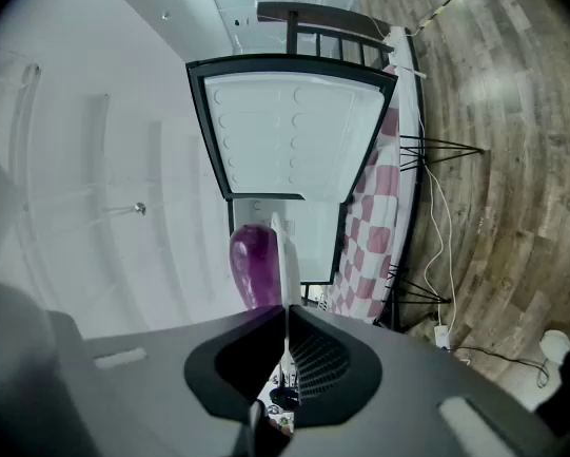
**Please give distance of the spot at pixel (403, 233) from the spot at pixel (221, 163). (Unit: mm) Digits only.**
1362

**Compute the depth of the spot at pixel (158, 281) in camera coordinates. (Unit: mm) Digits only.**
2711

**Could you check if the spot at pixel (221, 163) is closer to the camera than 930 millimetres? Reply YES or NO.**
YES

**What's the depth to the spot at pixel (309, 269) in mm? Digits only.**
790

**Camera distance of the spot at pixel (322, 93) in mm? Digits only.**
294

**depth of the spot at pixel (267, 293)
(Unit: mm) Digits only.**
120

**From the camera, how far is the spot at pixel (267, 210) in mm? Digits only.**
839

